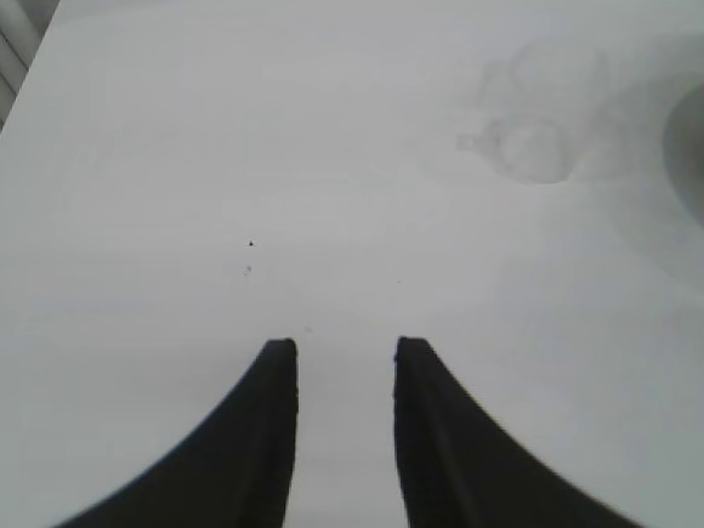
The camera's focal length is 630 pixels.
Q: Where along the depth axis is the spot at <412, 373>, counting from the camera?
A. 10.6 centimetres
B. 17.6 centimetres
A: A.
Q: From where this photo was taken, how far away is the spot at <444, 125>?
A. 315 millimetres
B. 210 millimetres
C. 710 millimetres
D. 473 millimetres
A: D.
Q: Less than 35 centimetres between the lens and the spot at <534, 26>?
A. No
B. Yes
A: A.
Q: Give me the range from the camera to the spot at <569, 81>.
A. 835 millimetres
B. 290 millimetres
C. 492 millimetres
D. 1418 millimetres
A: C.
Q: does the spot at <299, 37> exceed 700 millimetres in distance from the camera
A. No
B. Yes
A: A.
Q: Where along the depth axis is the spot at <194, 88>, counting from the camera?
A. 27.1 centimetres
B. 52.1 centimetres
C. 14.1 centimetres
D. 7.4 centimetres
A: B.
